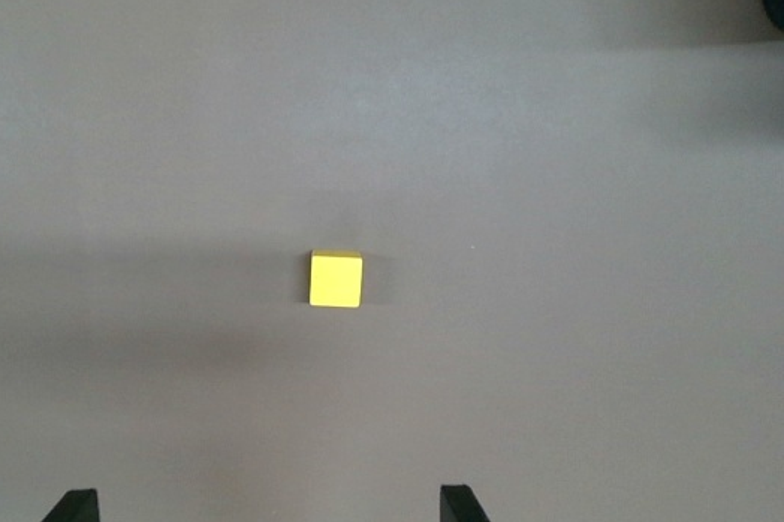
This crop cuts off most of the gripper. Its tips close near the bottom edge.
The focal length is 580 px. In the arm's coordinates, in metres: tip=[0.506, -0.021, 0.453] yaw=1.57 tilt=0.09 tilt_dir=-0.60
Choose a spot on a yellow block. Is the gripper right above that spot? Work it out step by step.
Yellow block: pixel (337, 269)
Where the gripper would land: (314, 267)
Error right in the image ≈ 0.022 m
Error up in the image ≈ -0.002 m
Image right, in the arm's axes = (cos(yaw), sin(yaw)) = (cos(1.57), sin(1.57)) = (0.001, 1.000)
Image up, in the arm's axes = (-sin(yaw), cos(yaw)) = (-1.000, 0.001)
Move = error right × image right + error up × image up = 0.022 × (0.001, 1.000) + (-0.002) × (-1.000, 0.001) = (0.002, 0.022) m
Goal = tip + move = (0.506, -0.021) + (0.002, 0.022) = (0.508, 0.001) m
Distance to move = √(0.002² + 0.022²) = 0.022 m
Lined up (within 0.02 m)? 0.022 ≥ 0.02, so no
